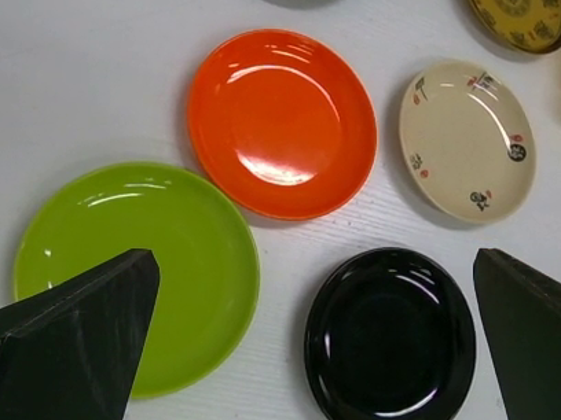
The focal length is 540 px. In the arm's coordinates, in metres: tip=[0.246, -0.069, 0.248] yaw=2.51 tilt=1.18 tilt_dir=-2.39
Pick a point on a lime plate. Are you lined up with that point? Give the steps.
Lime plate: pixel (193, 276)
Going straight down, the gripper lands at: (180, 305)
Offset right in the picture ~ 0.007 m
Offset up in the picture ~ 0.019 m
Picture right, in the arm's axes = (cos(yaw), sin(yaw)) = (cos(2.51), sin(2.51)) = (-0.807, 0.590)
Picture up, in the arm's axes = (-sin(yaw), cos(yaw)) = (-0.590, -0.807)
Move = offset right * picture right + offset up * picture up = 0.007 * (-0.807, 0.590) + 0.019 * (-0.590, -0.807) = (-0.017, -0.011) m
Target = tip + move = (0.246, -0.069) + (-0.017, -0.011) = (0.229, -0.080) m
Distance to move = sqrt((-0.017)**2 + (-0.011)**2) = 0.02025 m
Lined up (within 0.02 m)? 0.02025 >= 0.02, so no
